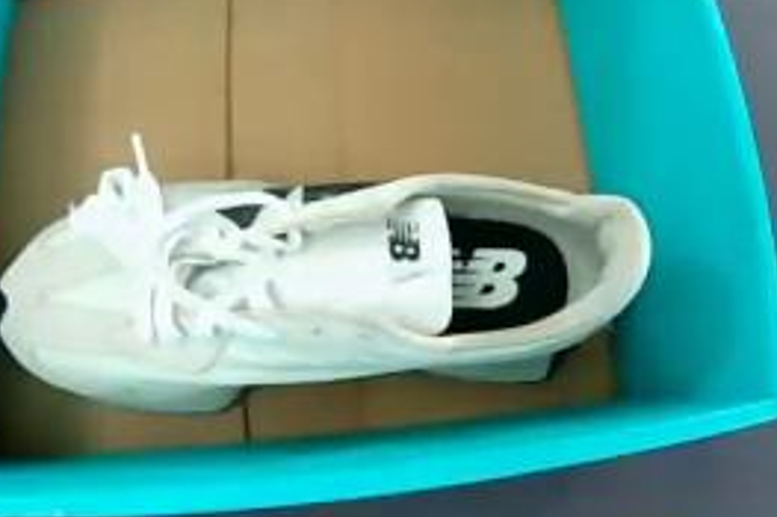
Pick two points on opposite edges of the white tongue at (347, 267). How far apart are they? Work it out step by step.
Real size ≈ 7.1 cm
Edge pixels: (261, 267), (450, 267)
Apparent size = 450 - 261 = 189 px
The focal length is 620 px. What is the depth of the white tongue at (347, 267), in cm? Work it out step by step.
Depth = focal length · real size / apparent size = 620 · 7.1 / 189 = 23.3 cm
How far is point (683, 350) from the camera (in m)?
0.29
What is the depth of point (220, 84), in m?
0.32
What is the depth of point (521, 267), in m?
0.28
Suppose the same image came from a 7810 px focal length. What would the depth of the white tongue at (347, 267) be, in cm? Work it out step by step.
Depth = focal length · real size / apparent size = 7810 · 7.1 / 189 = 293.4 cm
